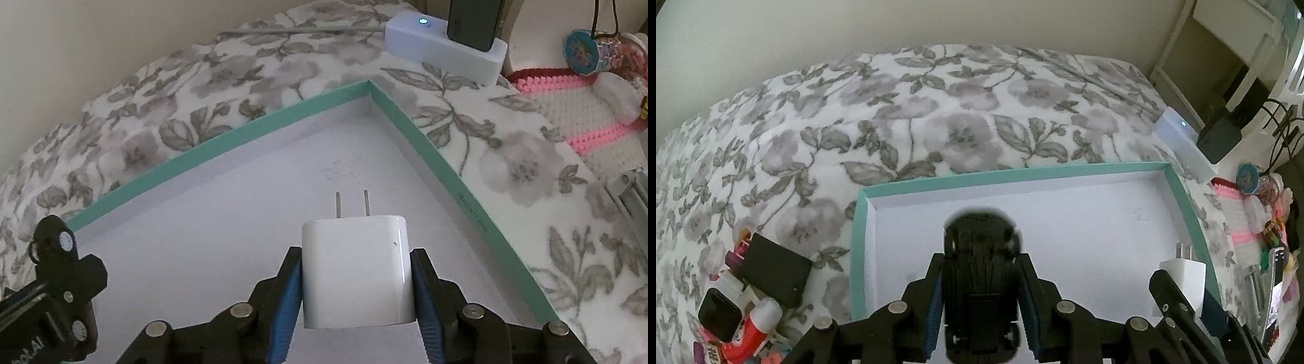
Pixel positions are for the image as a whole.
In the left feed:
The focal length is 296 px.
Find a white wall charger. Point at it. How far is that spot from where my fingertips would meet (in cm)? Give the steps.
Where the fingertips would meet: at (356, 258), depth ≈ 12.9 cm
White wall charger: at (356, 271), depth ≈ 9.8 cm
Ahead = object depth - fingertip depth = 9.8 - 12.9 = -3.1 cm
Right of the fingertips ≈ 0.0 cm
Down from the fingertips ≈ -0.4 cm
Straight-line distance = √(ahead² + right² + down²) = √((-3.1)² + 0.0² + (-0.4)²) = 3.1 cm
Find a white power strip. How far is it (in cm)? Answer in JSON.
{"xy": [444, 44], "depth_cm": 23.1}
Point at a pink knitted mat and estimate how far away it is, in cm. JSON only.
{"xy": [588, 107], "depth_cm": 23.4}
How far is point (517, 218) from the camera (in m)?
0.162
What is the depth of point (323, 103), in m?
0.194
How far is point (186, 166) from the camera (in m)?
0.176
